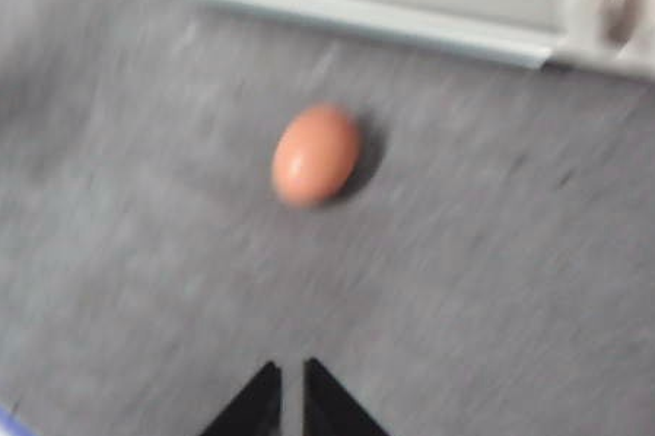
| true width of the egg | 43 mm |
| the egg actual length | 61 mm |
